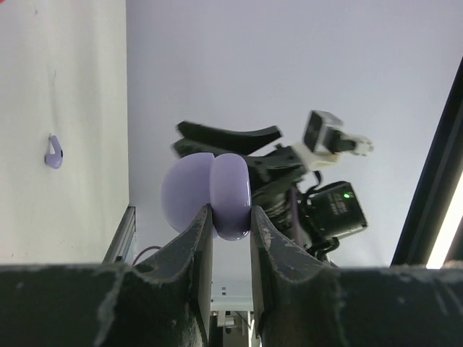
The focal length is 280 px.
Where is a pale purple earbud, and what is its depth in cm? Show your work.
Position in the image: (53, 159)
Opposite edges: (51, 167), (58, 140)
Apparent size = √((58 - 51)² + (167 - 140)²) = 28 px
Actual size ≈ 2.7 cm
Depth = focal length × actual size / apparent size = 280 × 2.7 / 28 = 27.0 cm
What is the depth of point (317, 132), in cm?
29.7
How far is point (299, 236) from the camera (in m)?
0.32
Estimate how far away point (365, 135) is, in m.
0.85
